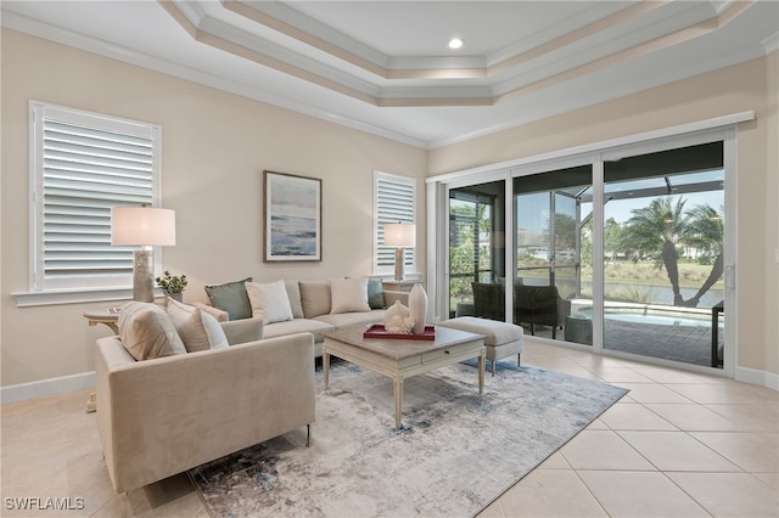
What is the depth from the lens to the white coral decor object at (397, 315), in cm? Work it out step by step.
Edge pixels: (399, 300), (399, 333)
Real size across the view ≈ 26.9 cm
Apparent size = 333 − 300 = 33 px
Focal length ≈ 380 px
Distance = focal length × real size ÷ apparent size = 380 × 26.9 ÷ 33 = 309.8 cm
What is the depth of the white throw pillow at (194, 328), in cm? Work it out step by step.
Edge pixels: (169, 298), (195, 352)
Real size across the view ≈ 32.5 cm
Apparent size = √((195 − 169)² + (352 − 298)²) = 60 px
Distance = focal length × real size ÷ apparent size = 380 × 32.5 ÷ 60 = 205.8 cm
